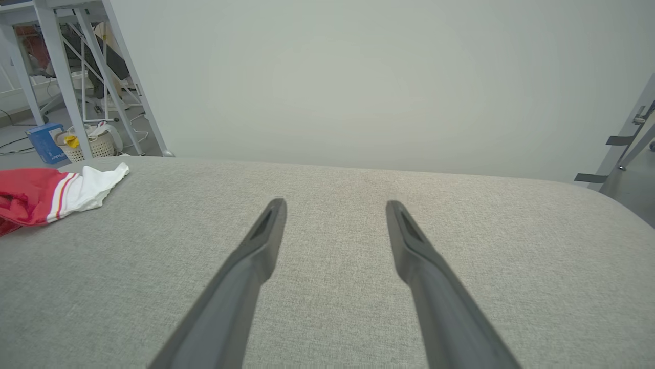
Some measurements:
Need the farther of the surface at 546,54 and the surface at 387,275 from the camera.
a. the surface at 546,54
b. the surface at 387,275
a. the surface at 546,54
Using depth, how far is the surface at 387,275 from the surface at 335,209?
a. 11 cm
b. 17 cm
a. 11 cm
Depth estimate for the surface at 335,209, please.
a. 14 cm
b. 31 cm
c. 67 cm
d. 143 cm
b. 31 cm
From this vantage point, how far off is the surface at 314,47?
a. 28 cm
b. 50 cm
b. 50 cm
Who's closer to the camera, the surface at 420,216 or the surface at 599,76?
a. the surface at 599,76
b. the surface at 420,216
b. the surface at 420,216
